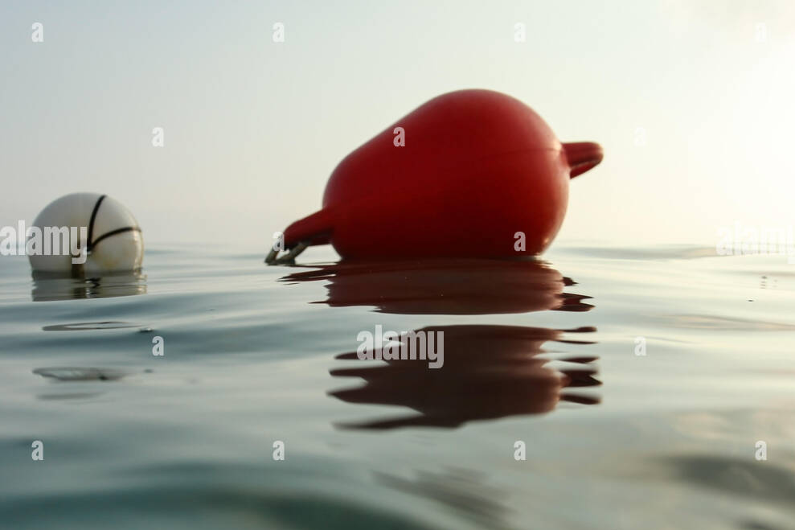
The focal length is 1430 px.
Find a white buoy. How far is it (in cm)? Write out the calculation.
Pixel: (87, 236)
Edge pixels: (27, 249), (141, 236)
Size in the image = √((141 − 27)² + (249 − 236)²) = 115 px
Real size ≈ 25.0 cm
Distance from the camera = focal length × real size / size in the image = 1430 × 25.0 / 115 = 310.9 cm
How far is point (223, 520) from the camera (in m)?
1.466
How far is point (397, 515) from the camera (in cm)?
146.8
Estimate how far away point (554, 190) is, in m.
2.844
